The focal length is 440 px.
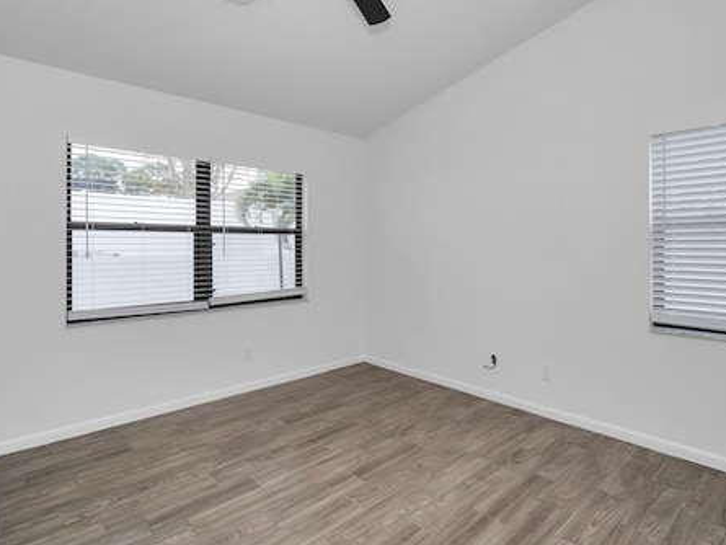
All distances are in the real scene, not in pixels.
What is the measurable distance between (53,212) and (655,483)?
4094mm

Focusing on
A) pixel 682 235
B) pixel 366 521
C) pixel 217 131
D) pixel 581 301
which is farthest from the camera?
pixel 217 131

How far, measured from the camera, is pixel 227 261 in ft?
13.2

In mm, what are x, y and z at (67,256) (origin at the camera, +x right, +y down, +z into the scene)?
(-2024, -116, 3230)

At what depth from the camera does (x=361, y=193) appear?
16.2 feet

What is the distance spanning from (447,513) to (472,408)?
1.44 metres

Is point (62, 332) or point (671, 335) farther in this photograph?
point (62, 332)

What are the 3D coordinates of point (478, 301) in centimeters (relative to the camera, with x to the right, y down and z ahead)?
(104, 25, 383)

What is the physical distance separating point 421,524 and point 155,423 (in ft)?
7.40

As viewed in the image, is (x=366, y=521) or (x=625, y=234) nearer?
(x=366, y=521)

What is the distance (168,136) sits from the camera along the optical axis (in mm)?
3577

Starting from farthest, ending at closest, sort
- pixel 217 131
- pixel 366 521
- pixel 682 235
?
pixel 217 131, pixel 682 235, pixel 366 521

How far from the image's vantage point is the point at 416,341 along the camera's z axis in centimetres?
444

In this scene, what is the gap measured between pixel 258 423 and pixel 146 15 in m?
2.80

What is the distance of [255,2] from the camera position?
2701mm

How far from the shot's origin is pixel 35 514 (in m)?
2.37

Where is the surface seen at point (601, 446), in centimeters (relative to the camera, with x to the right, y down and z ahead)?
(159, 115, 284)

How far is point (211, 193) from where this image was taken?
152 inches

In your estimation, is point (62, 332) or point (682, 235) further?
point (62, 332)

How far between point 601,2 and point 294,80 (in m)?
2.35

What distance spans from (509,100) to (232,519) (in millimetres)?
3436

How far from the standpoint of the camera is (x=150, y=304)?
3595 millimetres

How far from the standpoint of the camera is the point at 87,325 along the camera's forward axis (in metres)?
3.30
